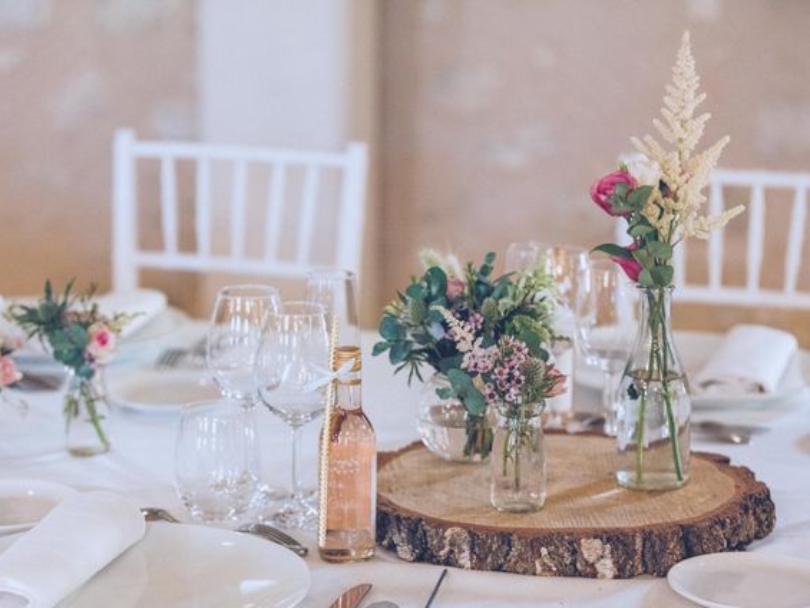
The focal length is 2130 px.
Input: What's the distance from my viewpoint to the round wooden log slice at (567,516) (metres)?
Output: 1.73
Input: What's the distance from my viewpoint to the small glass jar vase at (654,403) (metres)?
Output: 1.80
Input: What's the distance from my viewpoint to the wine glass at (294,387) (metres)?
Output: 1.79
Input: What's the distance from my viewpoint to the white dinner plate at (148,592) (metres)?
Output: 1.62
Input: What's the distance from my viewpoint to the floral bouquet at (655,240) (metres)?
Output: 1.74
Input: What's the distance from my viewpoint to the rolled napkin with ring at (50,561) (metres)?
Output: 1.58
